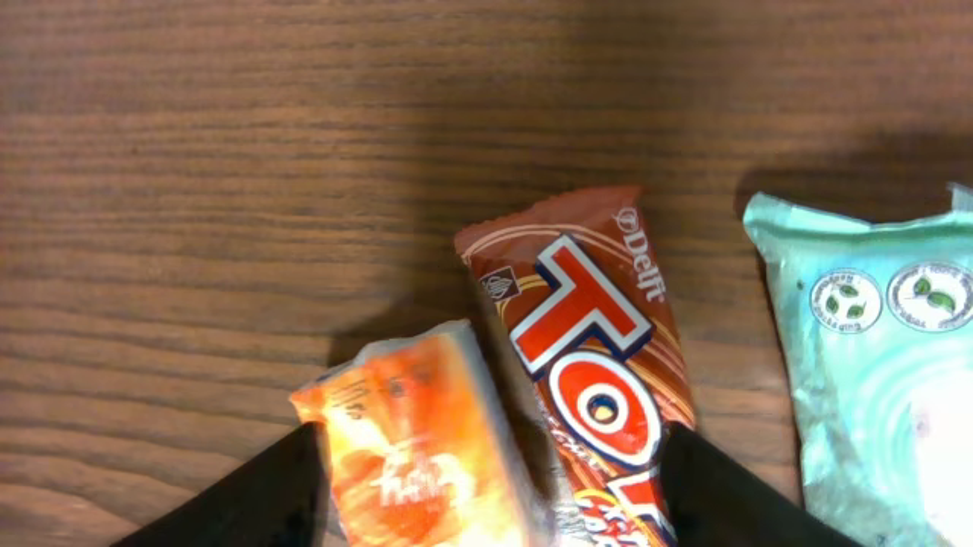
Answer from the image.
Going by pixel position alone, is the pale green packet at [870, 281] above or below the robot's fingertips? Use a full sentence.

In the picture, the pale green packet at [870, 281] is above the robot's fingertips.

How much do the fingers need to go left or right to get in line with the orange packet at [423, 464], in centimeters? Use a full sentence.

The lateral shift required before the jaws line up with the orange packet at [423, 464] is 1.6 cm left.

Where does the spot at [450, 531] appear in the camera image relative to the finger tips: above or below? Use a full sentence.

The spot at [450, 531] appears below the finger tips in the camera image.

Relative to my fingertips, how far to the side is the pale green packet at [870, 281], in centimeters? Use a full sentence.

Lining my fingers up with the pale green packet at [870, 281] takes a sideways move of 8.5 cm right.

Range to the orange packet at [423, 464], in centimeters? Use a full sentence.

The orange packet at [423, 464] appears at a camera distance of 12.2 cm.

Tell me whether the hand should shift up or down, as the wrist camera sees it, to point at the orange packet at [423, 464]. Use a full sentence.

To point straight at the orange packet at [423, 464], the robot's hand shifts in its camera picture down.

